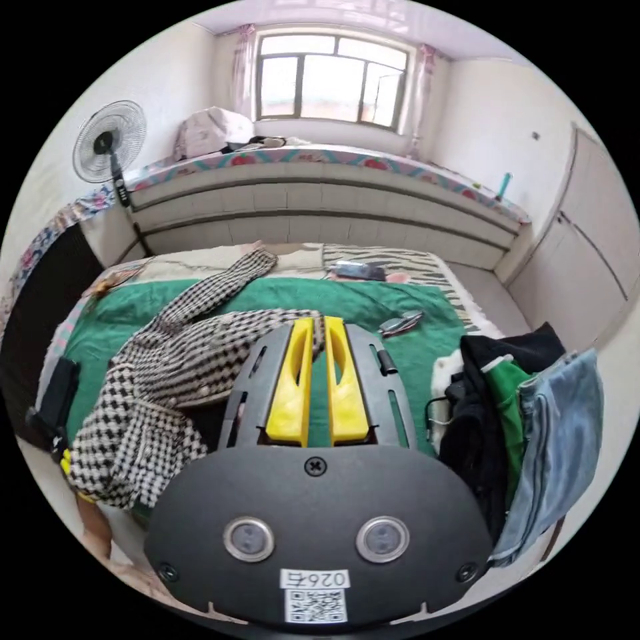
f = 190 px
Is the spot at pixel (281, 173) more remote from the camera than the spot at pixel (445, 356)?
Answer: Yes.
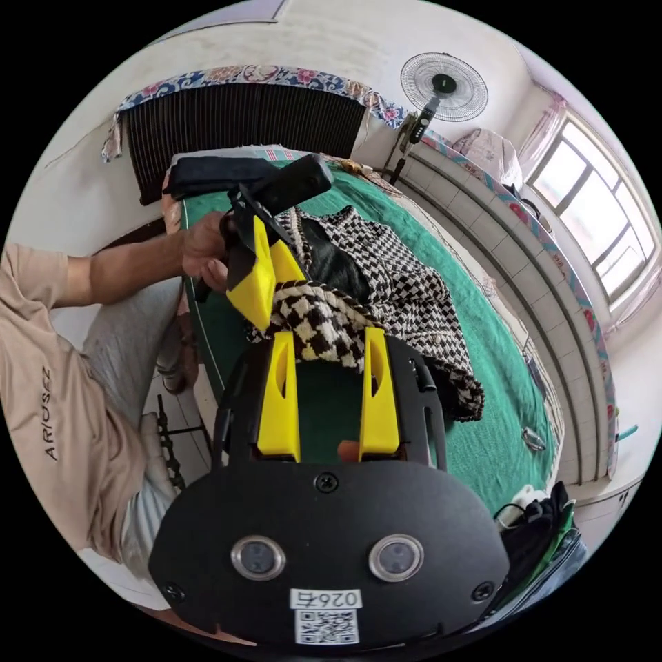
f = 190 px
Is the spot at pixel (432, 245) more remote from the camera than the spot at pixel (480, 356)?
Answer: Yes.
